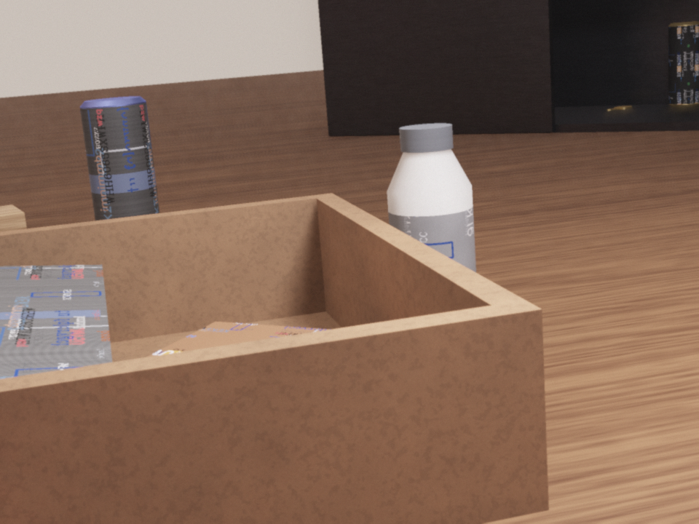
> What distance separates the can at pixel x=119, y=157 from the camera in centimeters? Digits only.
79.8
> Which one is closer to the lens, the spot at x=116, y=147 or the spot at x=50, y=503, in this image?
spot at x=50, y=503
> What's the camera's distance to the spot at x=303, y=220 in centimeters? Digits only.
61.0
